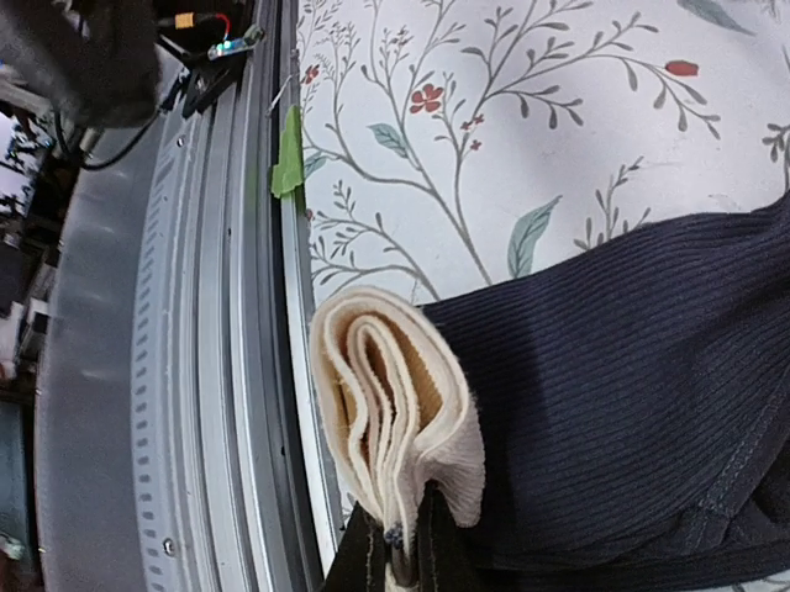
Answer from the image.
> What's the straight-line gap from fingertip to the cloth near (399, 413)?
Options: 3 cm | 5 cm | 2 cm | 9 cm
3 cm
